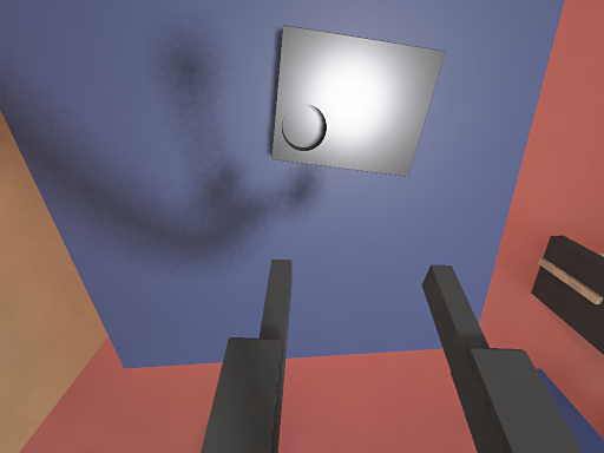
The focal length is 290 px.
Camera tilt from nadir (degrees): 25
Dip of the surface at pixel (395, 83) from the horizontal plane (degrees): 0
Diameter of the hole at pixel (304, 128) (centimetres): 5.1
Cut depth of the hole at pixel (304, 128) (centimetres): 2.6
